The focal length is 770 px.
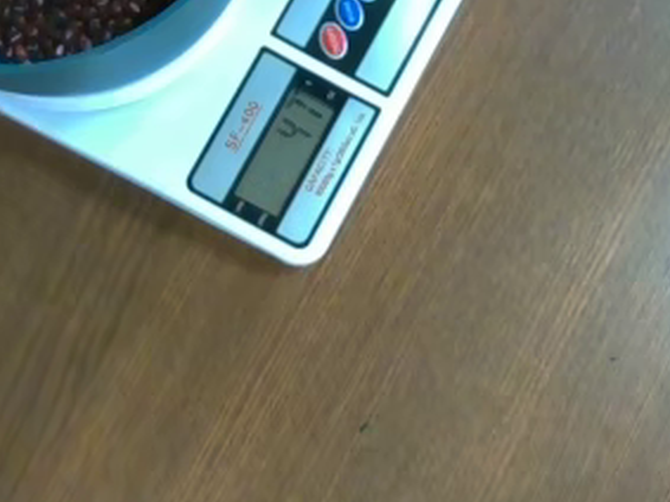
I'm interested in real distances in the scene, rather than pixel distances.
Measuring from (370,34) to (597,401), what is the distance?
0.178m

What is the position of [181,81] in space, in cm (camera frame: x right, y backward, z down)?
(-6.4, -31.9, -6.9)

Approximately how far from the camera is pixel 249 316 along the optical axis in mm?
321

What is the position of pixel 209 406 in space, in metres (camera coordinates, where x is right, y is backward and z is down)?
(-0.052, -0.313, 0.064)

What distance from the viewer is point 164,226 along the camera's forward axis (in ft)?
1.083

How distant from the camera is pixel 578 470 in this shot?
12.09 inches

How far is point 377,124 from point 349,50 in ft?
0.110

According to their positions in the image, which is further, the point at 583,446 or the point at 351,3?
the point at 351,3

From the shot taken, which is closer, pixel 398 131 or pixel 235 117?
pixel 235 117

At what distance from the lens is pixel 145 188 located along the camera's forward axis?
1.098ft

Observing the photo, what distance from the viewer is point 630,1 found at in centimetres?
35.0

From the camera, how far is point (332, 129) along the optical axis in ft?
1.054

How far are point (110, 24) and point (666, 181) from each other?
237mm

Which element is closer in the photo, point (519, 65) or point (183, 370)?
point (183, 370)

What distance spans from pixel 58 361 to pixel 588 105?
25.2 centimetres

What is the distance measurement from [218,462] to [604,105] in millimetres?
224

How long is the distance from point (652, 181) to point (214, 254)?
0.618 feet

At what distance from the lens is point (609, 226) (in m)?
0.328

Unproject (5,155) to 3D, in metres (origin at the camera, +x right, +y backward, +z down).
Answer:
(-0.146, -0.338, -0.042)

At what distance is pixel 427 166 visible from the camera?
1.097 ft

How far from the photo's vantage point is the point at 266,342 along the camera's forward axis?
0.319 m
